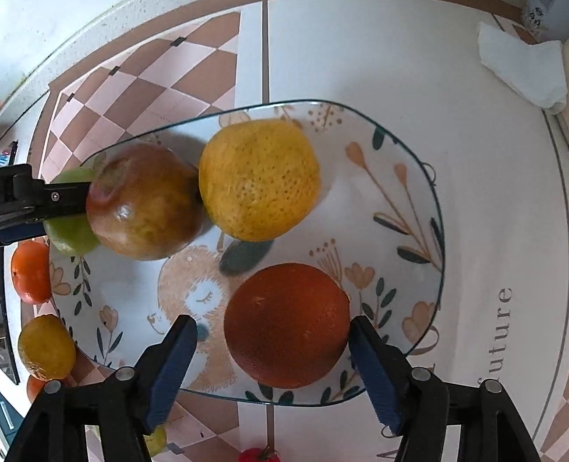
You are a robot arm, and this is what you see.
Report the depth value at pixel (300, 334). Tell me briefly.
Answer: The depth of pixel (300, 334) is 0.084 m.
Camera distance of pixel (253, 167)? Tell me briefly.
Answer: In camera coordinates, pixel (253, 167) has a depth of 0.100 m.
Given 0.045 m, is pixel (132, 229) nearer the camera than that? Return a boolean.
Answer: false
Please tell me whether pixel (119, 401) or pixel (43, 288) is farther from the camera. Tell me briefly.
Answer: From the camera's viewpoint, the farther of pixel (119, 401) and pixel (43, 288) is pixel (43, 288).
